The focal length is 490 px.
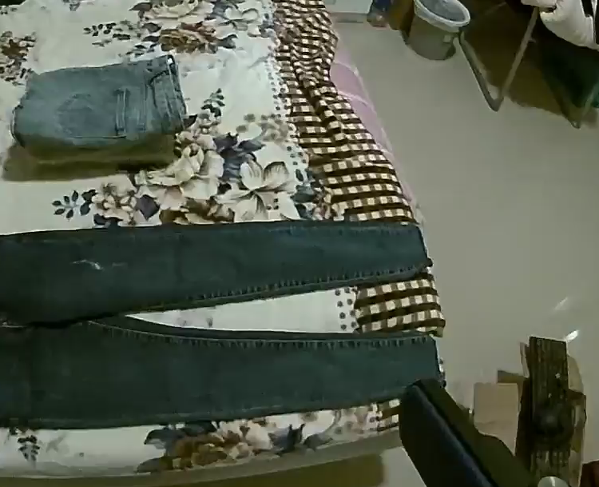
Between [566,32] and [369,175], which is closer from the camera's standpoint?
[369,175]

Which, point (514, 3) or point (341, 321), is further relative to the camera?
point (514, 3)

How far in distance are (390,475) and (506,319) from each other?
74.4cm

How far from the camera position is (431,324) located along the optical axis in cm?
101.4

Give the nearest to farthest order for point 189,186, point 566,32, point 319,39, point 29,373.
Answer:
point 29,373 → point 189,186 → point 319,39 → point 566,32

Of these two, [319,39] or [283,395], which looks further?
[319,39]

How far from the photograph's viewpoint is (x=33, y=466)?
745 millimetres

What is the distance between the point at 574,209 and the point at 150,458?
217.7 centimetres

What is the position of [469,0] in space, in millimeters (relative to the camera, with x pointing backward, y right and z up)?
(-2357, 1001, 1306)

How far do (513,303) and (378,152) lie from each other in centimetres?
98.0

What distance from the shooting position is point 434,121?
7.301 ft

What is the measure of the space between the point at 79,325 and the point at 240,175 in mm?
478

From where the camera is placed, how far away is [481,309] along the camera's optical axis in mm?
1741

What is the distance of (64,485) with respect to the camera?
0.83m

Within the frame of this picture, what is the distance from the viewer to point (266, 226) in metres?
1.02

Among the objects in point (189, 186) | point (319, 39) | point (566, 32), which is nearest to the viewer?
point (189, 186)

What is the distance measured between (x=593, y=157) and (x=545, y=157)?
0.42m

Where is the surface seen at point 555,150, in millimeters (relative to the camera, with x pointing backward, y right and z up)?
(-2326, 1392, 474)

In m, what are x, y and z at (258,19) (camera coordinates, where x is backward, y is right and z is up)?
(-1.407, -0.104, 0.695)

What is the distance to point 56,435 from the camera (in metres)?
0.77

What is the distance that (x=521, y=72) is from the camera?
8.595 feet

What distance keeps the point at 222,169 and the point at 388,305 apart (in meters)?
0.47

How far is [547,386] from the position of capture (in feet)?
4.33
